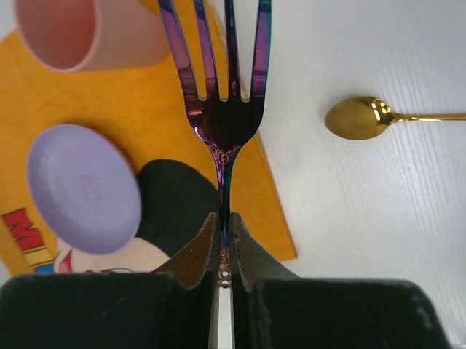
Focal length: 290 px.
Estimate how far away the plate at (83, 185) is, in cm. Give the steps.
Physical size ~ 19.9 cm
Opposite edges: (39, 135), (127, 243)
Size in the image = sqrt((127 - 39)**2 + (243 - 135)**2) = 139 px
Distance = focal length * physical size / size in the image = 290 * 19.9 / 139 = 41.5 cm
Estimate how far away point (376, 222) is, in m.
0.316
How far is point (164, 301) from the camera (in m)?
0.032
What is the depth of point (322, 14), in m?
0.276
